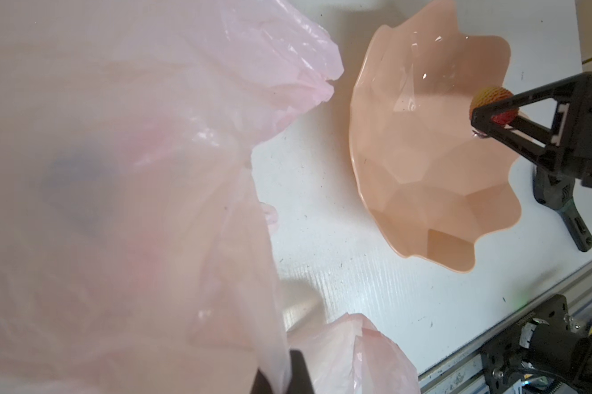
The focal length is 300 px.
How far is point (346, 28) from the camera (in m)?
0.322
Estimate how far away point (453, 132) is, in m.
0.363
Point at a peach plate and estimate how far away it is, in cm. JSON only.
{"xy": [438, 197], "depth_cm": 35.9}
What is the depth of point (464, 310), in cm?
39.6
